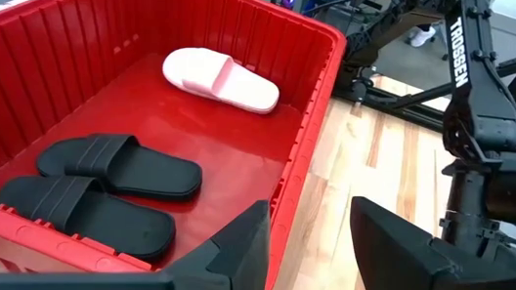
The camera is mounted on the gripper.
the black slide at (138, 171) depth (from camera)	0.491 m.
end effector advance needed to reach the strap at (53, 210)	0.246 m.
the black slide at (138, 171) side-to-side offset from the fingertips	Left 0.239 m.
